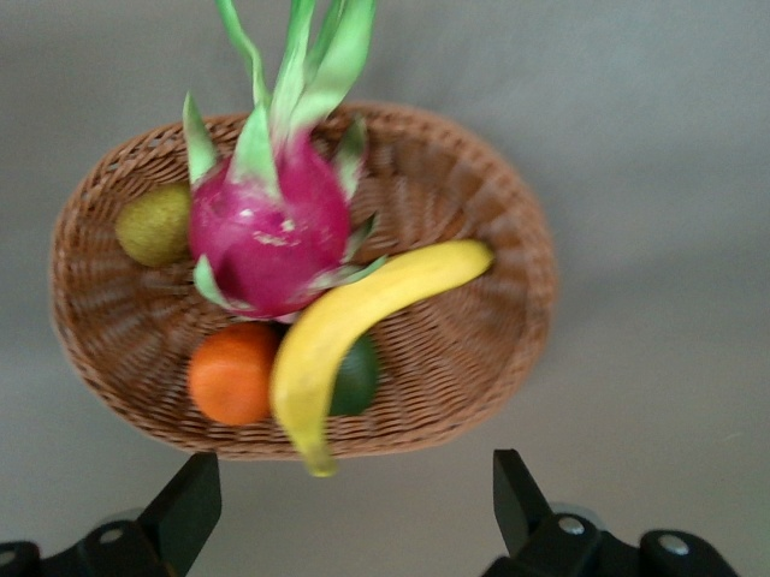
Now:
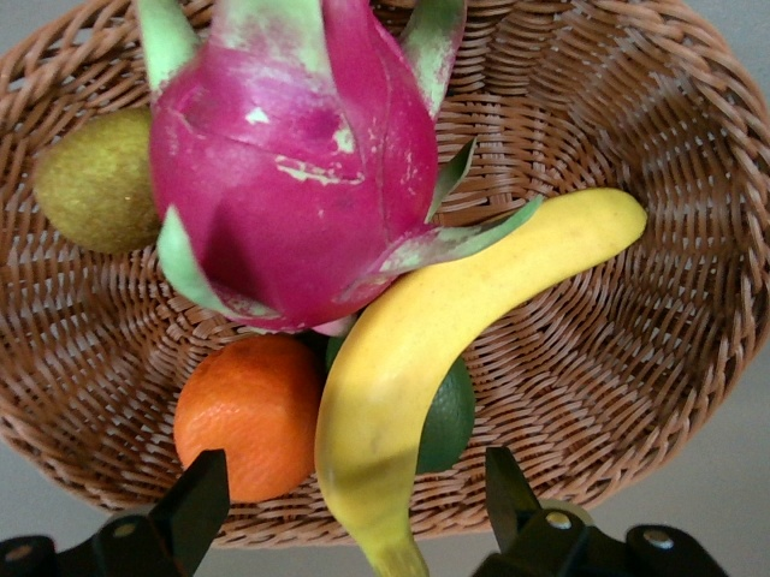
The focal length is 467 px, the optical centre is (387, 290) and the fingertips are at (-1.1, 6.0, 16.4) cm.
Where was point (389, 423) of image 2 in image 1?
[311, 371]
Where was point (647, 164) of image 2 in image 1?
[492, 229]
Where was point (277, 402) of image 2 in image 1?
[253, 362]
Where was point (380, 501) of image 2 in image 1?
[305, 414]
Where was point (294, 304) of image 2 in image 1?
[263, 304]
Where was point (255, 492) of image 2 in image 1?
[237, 417]
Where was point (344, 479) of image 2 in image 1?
[285, 400]
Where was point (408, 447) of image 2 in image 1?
[321, 385]
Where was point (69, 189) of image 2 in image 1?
[137, 230]
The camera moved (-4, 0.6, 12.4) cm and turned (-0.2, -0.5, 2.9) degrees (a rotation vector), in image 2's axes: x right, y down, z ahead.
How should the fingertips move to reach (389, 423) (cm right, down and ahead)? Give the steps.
Same point in image 1: (311, 371)
Lens distortion: small
Without the rotation = (311, 371) rotated by (0.2, 0.5, -2.9) degrees = (319, 373)
Shift in x = 319 - 389 = -70 px
Pixels from centre = 319 - 387 = -68 px
Depth = (focal length * move right - pixels from centre * move ahead) / shift = (467 * (-4) - (-68) * 12.4) / (-70) = (-1868 - (-843.2)) / (-70) = -1024.8 / (-70) = 14.6 cm
Right of the camera = (x - centre x) * depth / focal length = (389 - 387) * 14.6 / 467 = 0.1 cm
Down from the camera = (y - centre y) * depth / focal length = (423 - 290) * 14.6 / 467 = 4.2 cm
Offset = (right, down, depth) - fingertips = (0.1, 4.2, 14.6) - (-1.1, 6.0, 16.4) = (1.2, -1.8, -1.8) cm
If I closed now, would that point be between the fingertips? no
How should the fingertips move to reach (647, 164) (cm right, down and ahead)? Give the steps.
Same point in image 1: (492, 229)
Lens distortion: small
Without the rotation = (492, 229) rotated by (0.2, 0.5, -2.9) degrees = (493, 222)
Shift in x = 493 - 647 = -154 px
Pixels from centre = 493 - 387 = 106 px
Depth = (focal length * move right - pixels from centre * move ahead) / shift = (467 * (-4) - 106 * 12.4) / (-154) = (-1868 - 1314.4) / (-154) = -3182.4 / (-154) = 20.7 cm
Right of the camera = (x - centre x) * depth / focal length = (647 - 387) * 20.7 / 467 = 11.5 cm
Down from the camera = (y - centre y) * depth / focal length = (164 - 290) * 20.7 / 467 = -5.6 cm
Offset = (right, down, depth) - fingertips = (11.5, -5.6, 20.7) - (-1.1, 6.0, 16.4) = (12.6, -11.6, 4.3) cm
If I closed now, would that point be between the fingertips? no
